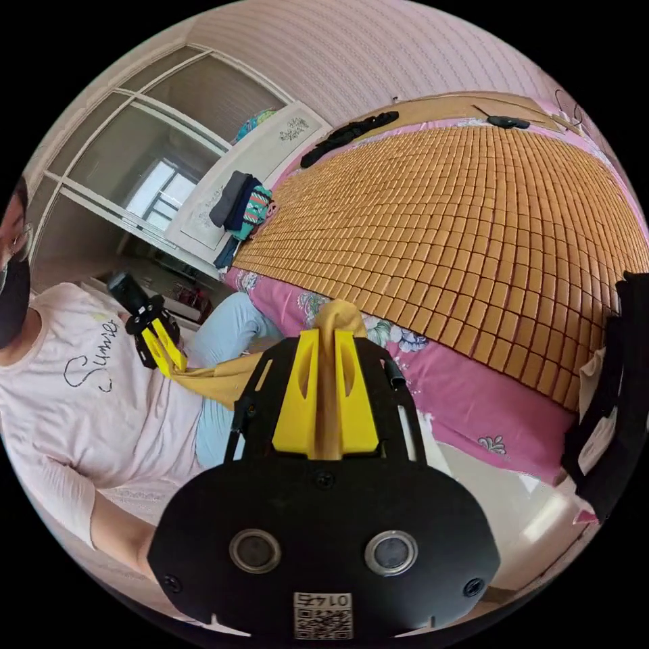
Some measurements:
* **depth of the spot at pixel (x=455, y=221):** 10 inches
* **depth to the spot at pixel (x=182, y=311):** 115 inches
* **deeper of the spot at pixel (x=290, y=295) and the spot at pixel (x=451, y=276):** the spot at pixel (x=290, y=295)
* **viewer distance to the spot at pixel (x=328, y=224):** 20 inches
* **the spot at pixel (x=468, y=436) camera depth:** 7 inches
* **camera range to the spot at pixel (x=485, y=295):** 8 inches
